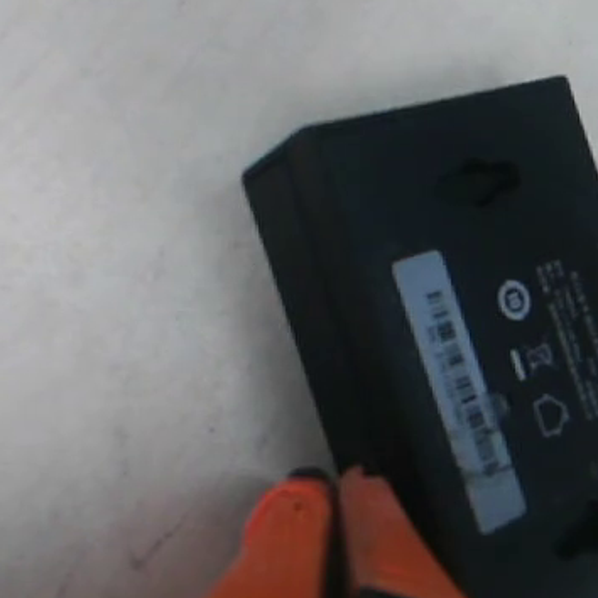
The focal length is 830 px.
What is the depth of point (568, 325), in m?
0.12
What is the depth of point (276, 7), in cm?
13.6
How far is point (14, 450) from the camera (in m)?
0.11
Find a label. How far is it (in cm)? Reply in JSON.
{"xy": [480, 451], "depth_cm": 11.1}
